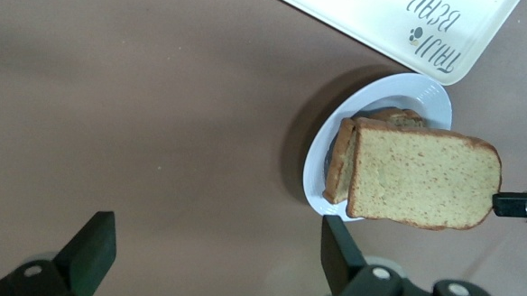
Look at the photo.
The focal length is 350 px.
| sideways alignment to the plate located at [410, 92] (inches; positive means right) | 8 |
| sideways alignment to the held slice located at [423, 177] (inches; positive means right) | 8 |
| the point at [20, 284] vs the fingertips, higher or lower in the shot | lower |
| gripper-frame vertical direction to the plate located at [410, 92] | up |
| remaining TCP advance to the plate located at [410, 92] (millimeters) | 259 |
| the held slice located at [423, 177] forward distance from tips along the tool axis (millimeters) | 222 |
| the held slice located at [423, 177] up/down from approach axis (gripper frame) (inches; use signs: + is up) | -2 |
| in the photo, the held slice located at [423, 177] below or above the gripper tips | above |
